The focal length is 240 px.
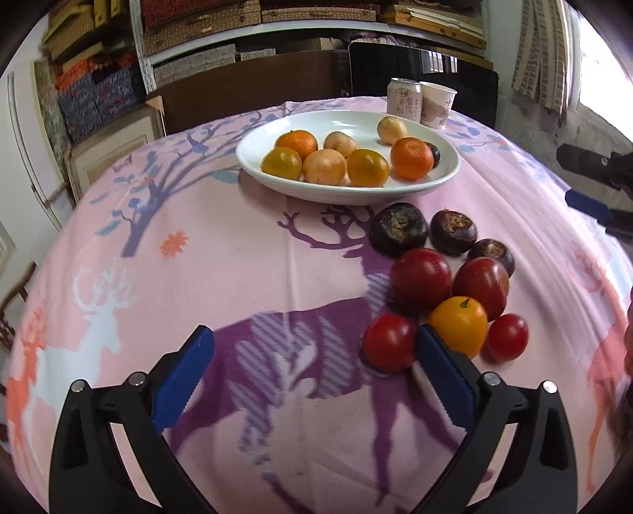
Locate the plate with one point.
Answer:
[447,173]

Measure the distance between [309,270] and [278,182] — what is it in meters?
0.07

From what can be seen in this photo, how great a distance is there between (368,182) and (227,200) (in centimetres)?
13.9

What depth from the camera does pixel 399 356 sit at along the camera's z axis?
10.7 cm

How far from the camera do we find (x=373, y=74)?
85.98 inches

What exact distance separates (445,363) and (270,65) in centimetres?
117.1

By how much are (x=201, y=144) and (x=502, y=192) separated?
46.3 cm

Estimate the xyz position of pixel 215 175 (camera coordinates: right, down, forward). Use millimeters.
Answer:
(-121, -106, 272)

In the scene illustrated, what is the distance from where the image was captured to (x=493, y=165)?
10.42 inches

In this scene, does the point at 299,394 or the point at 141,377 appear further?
the point at 299,394

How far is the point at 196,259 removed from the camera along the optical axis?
7.16 inches

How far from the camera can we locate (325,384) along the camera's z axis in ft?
0.39

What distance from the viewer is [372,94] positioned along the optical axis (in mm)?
2349

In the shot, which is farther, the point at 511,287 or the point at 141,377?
the point at 511,287

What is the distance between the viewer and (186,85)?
75.8cm

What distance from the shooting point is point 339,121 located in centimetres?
33.4

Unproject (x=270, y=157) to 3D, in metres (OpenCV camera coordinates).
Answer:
(-0.038, -0.093, 0.202)
